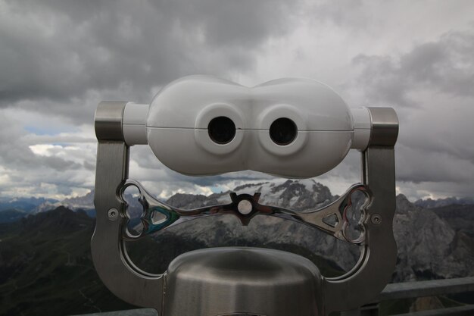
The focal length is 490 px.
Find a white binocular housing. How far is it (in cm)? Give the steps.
Position in the image: (247, 126)
Opposite edges: (122, 123), (369, 130)
Apparent size = √((369 − 122)² + (130 − 123)²) = 247 px
Actual size ≈ 28.0 cm
Distance = focal length × actual size ÷ apparent size = 490 × 28.0 ÷ 247 = 55.5 cm
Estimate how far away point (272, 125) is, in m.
0.55
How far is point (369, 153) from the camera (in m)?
0.63
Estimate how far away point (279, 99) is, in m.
0.55
